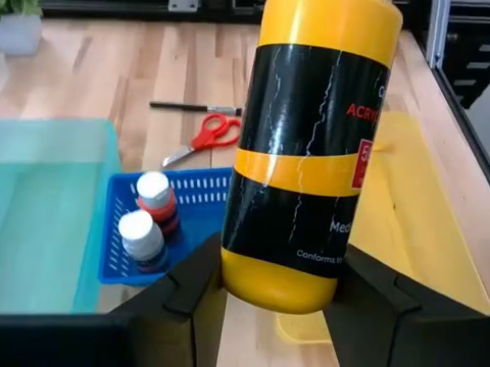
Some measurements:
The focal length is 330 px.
In image pixel coordinates, with x growing rightward, does the silver-white cap at column 154, row 190 have a smaller x value than the bottle at column 327, row 42? Return JSON. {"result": "yes"}
If a background remover erased everything farther away than the nearer of the bottle at column 327, row 42 and the silver-white cap at column 154, row 190, would the bottle at column 327, row 42 be erased? Return JSON. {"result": "no"}
If we keep only the pixel columns to the right of the silver-white cap at column 154, row 190's center, is the bottle at column 327, row 42's center kept? Return JSON. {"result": "yes"}
